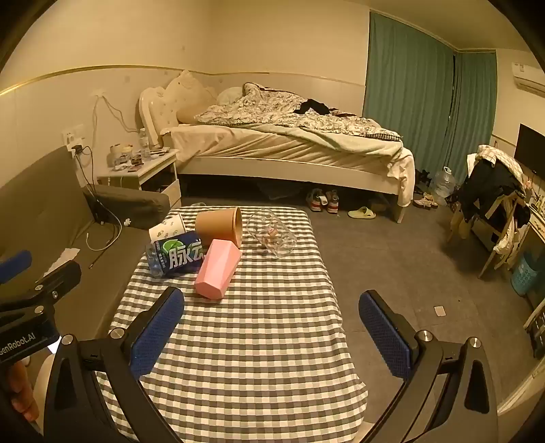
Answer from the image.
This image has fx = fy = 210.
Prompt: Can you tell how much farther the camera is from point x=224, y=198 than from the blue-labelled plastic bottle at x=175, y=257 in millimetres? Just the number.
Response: 1368

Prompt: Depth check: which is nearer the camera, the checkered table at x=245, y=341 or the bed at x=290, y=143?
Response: checkered table

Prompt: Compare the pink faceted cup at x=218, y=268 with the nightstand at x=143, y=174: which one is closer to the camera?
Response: pink faceted cup

